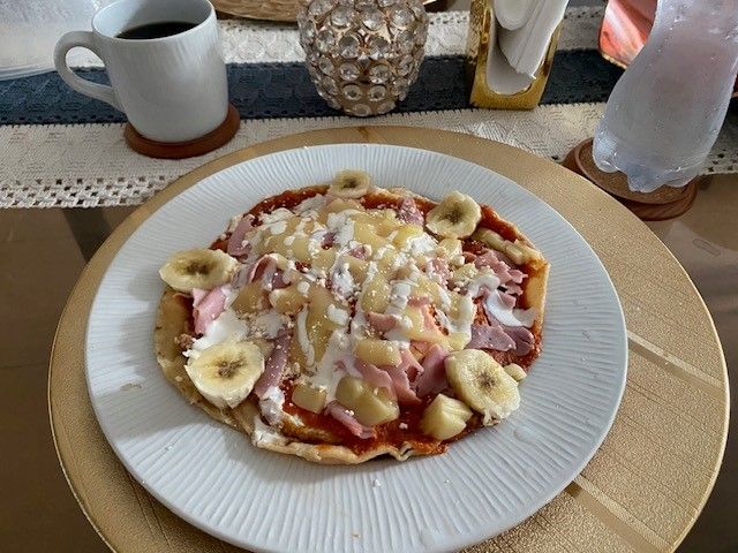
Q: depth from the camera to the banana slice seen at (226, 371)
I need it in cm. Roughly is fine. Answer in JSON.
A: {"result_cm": 48}
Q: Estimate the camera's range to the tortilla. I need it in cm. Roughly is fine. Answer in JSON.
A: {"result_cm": 47}
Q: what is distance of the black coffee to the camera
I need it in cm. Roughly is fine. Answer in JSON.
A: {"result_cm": 63}
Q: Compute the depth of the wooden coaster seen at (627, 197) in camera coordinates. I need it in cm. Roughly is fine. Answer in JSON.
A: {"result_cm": 62}
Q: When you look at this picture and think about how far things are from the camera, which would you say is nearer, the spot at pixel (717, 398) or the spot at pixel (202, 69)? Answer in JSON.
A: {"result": "spot at pixel (717, 398)"}
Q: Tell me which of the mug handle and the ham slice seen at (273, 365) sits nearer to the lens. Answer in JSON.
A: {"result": "ham slice"}
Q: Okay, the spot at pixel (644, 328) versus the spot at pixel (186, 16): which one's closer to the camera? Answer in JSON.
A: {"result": "spot at pixel (644, 328)"}
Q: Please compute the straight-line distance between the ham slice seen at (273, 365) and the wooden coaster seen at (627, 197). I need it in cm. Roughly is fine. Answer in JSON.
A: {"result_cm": 27}
